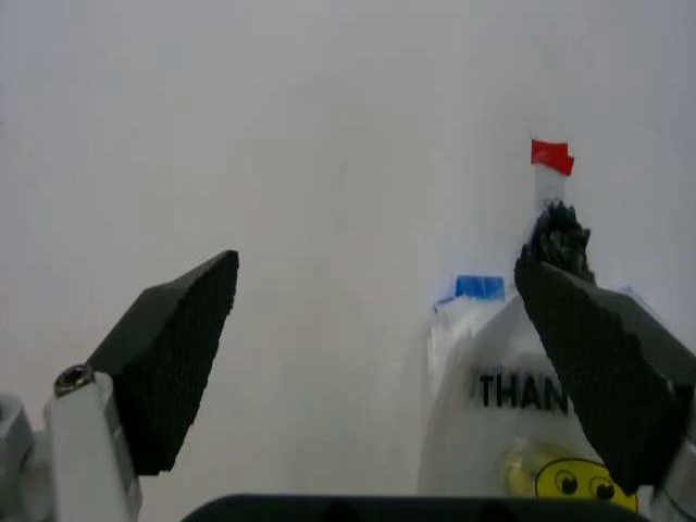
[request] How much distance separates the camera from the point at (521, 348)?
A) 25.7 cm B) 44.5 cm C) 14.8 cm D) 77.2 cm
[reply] B
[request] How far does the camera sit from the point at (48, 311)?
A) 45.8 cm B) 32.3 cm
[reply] A
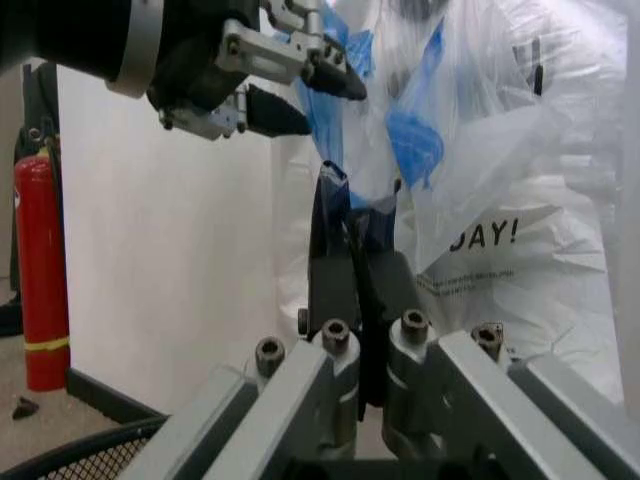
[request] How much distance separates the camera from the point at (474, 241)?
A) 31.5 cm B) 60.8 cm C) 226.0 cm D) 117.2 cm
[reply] A
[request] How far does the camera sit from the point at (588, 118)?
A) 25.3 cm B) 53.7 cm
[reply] A
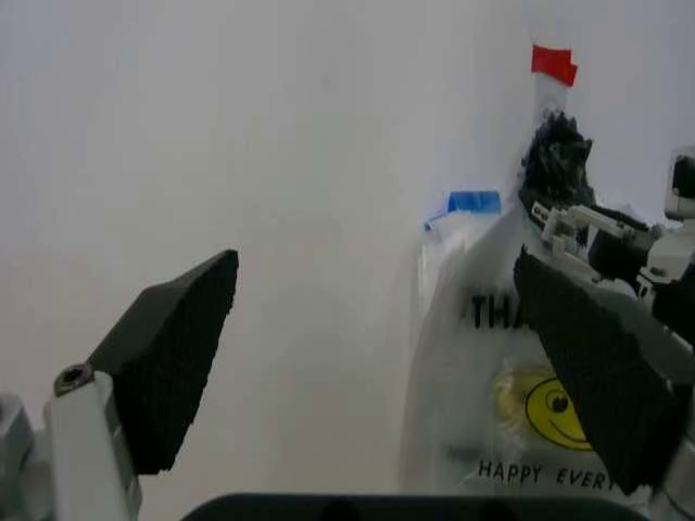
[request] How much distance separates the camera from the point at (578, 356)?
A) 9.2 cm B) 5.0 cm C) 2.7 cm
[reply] A
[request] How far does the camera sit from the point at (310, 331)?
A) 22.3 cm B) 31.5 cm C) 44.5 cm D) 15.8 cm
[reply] C
